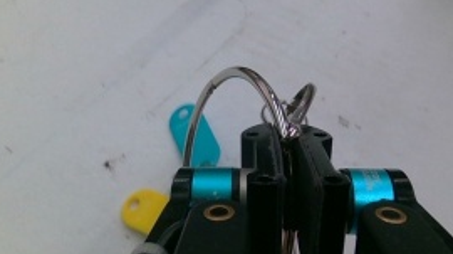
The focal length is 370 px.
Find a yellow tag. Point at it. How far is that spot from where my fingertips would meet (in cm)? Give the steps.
Where the fingertips would meet: pixel (279, 162), depth ≈ 11.4 cm
Yellow tag: pixel (143, 207), depth ≈ 19.1 cm
Ahead = object depth − fingertip depth = 19.1 − 11.4 = 7.7 cm
Right of the fingertips ≈ -6.5 cm
Down from the fingertips ≈ 2.9 cm
Distance = √(ahead² + right² + down²) = √(7.7² + (-6.5)² + 2.9²) = 10.5 cm
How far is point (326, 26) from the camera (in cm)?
28.0
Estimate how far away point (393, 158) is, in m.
0.22
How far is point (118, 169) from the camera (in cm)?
20.4
